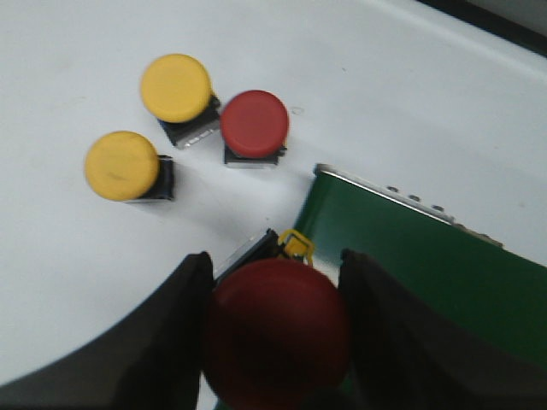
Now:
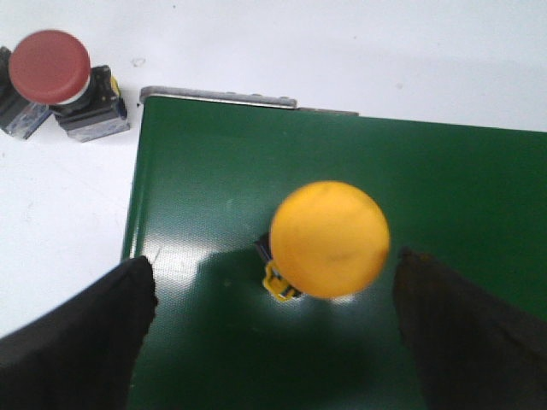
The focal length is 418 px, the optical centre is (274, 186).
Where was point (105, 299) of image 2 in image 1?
on the gripper
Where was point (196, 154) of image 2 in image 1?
[352, 237]
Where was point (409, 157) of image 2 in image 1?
[535, 299]
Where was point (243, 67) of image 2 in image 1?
[386, 143]
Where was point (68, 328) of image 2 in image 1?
on the gripper
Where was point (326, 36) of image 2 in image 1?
[469, 137]
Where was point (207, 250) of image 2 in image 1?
hidden
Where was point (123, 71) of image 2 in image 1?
hidden
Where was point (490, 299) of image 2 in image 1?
on the gripper
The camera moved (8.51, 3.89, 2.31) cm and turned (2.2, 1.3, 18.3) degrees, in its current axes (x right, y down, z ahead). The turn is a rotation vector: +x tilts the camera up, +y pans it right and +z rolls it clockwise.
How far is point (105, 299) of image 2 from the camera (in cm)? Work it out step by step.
In image 1: it moves with the camera, so can't triangulate
Estimated depth ≈ 9.3 cm
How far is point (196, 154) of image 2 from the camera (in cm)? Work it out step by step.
In image 1: (352, 237)
Lens distortion: small
With the camera's turn undone = (352, 237) rotated by (-2.2, -1.3, -18.3) degrees = (357, 227)
Shift in x = 357 - 196 = 161 px
Pixels from centre = 357 - 274 = 83 px
Depth = (focal length * move right - pixels from centre * move ahead) / shift = (418 * 8.51 - 83 * 2.31) / 161 = (3557.18 - 191.73) / 161 = 3365.45 / 161 = 20.9 cm
